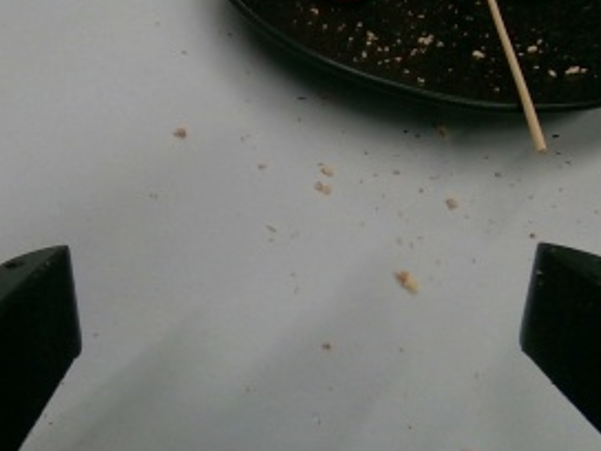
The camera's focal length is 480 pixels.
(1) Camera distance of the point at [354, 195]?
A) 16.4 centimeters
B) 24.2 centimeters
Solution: A
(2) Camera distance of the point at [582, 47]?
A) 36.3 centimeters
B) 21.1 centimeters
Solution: B
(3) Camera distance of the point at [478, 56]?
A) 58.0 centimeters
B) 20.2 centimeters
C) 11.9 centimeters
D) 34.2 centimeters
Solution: B
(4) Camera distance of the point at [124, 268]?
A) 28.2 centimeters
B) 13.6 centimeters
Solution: B
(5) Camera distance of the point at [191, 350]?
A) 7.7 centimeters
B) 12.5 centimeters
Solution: B
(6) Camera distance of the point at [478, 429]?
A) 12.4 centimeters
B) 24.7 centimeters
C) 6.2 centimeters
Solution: A
